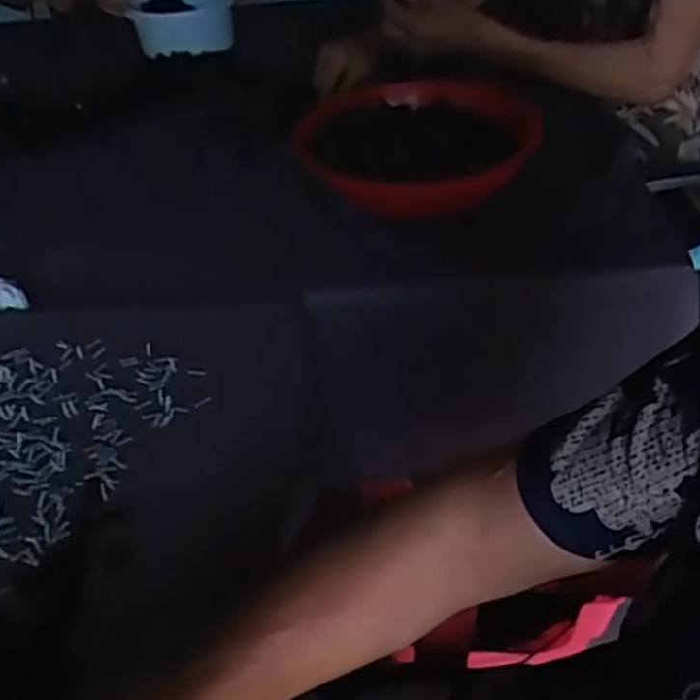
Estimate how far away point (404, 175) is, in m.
0.747
